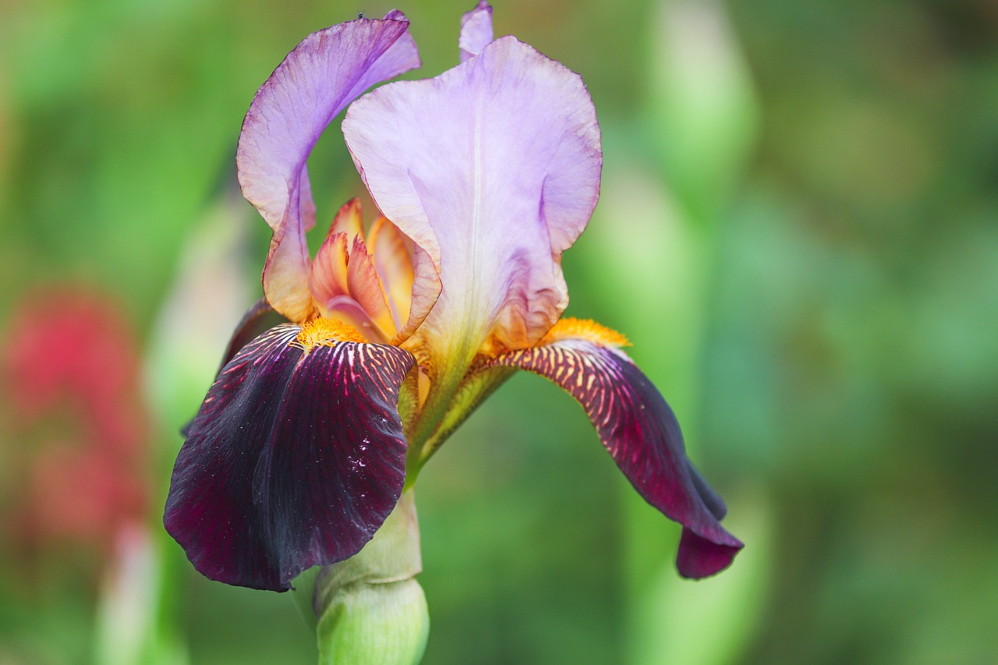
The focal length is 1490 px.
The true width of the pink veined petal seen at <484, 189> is 0.046 m.
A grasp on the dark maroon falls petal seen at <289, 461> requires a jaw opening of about 0.052 m.
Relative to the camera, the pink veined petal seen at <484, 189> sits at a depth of 0.299 m.
